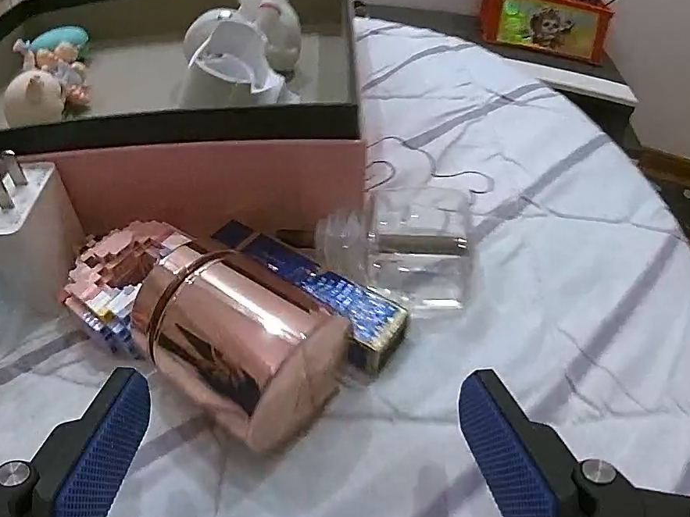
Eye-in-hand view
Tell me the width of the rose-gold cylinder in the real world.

Approximately 1.6 inches

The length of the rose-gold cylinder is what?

Approximately 2.4 inches

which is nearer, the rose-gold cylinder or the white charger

The rose-gold cylinder

